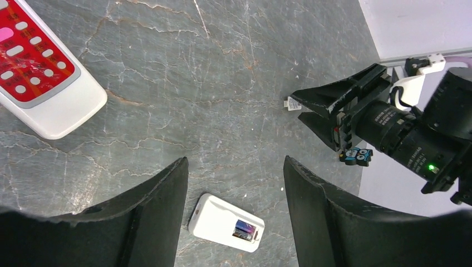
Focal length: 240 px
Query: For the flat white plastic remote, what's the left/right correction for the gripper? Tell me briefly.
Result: Maybe 0.027 m left.
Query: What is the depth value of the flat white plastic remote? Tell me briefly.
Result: Estimated at 0.279 m.
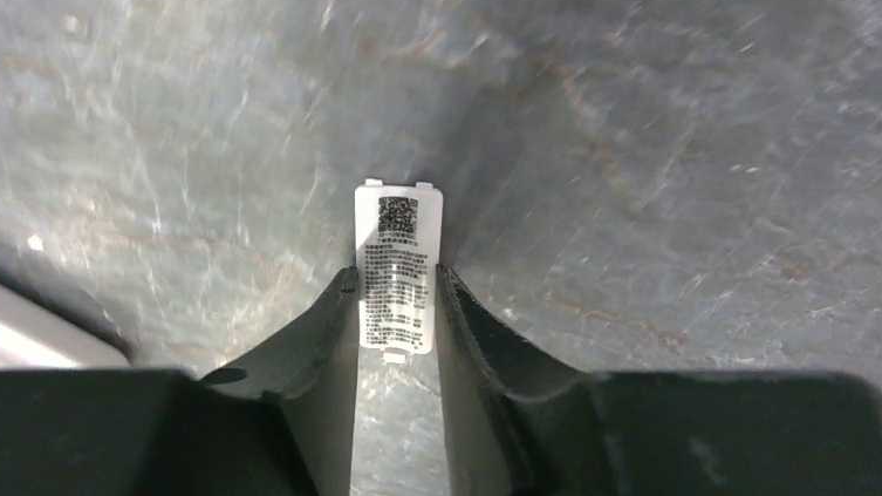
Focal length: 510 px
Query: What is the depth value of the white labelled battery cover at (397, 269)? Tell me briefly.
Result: Estimated at 0.151 m.
